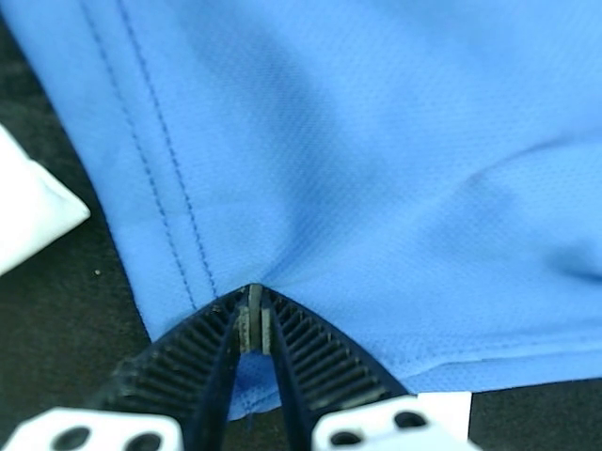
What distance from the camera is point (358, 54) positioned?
0.350 feet

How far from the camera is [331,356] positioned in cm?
9.3

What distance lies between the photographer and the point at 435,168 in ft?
0.381

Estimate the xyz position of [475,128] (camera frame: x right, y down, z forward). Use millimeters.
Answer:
(48, -24, 111)

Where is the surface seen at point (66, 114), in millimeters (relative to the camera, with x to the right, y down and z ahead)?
(-58, -28, 112)

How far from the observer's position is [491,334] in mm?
137

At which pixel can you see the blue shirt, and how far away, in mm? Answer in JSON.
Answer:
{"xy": [357, 169], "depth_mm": 115}

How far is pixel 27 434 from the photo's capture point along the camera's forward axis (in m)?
0.068

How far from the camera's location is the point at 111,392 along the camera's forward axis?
8.1 cm

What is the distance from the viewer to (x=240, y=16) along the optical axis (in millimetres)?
105

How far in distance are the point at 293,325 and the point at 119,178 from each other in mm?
61

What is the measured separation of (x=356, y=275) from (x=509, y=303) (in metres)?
0.051

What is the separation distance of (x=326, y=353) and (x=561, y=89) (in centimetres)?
9.2

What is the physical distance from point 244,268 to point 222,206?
0.74 inches

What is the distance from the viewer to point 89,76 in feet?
0.360
